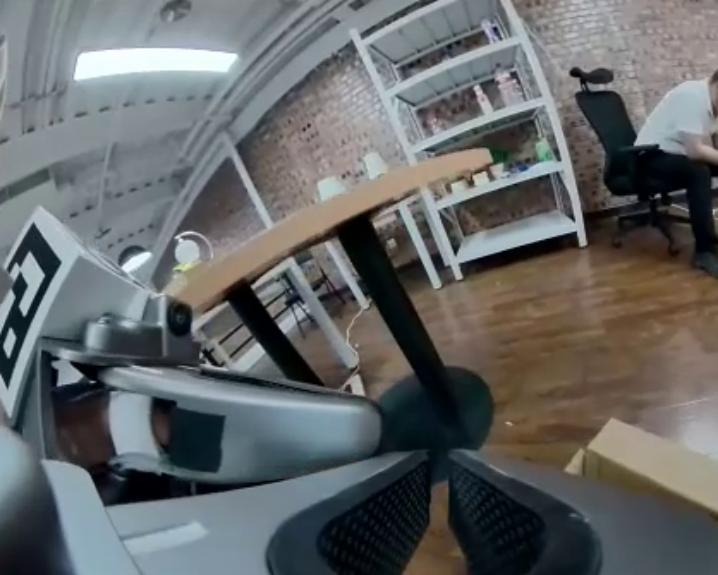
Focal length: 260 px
viewer distance to the spot at pixel (296, 282):
1.33 m.
the spot at pixel (514, 429) camera depth:
0.58 m.
camera depth of the spot at pixel (337, 157):
2.68 m.
the spot at pixel (548, 266) distance from the spot at pixel (514, 429):
1.20 m.
the spot at pixel (548, 266) depth:
1.34 m.
the spot at pixel (670, 249) camera depth:
0.75 m.
